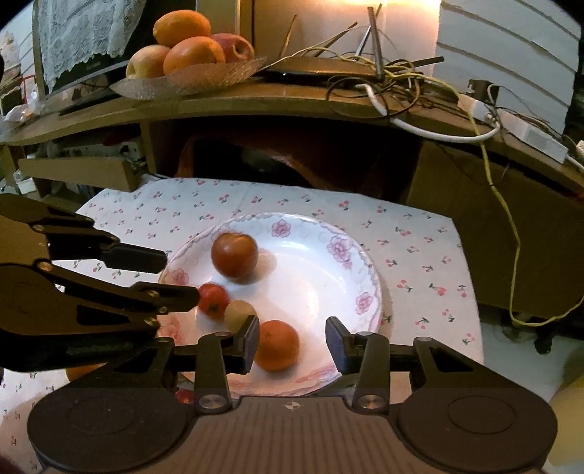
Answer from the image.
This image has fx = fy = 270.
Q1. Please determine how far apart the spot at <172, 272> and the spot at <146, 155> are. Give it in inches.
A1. Estimated: 11.1in.

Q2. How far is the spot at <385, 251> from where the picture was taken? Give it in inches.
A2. Looks like 10.7in.

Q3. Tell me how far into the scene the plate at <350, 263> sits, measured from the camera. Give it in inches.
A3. About 9.1in from the camera.

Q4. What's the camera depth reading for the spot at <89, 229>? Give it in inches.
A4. Looks like 5.3in.

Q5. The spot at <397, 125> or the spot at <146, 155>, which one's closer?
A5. the spot at <397, 125>

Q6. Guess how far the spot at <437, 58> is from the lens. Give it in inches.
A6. Roughly 14.7in.

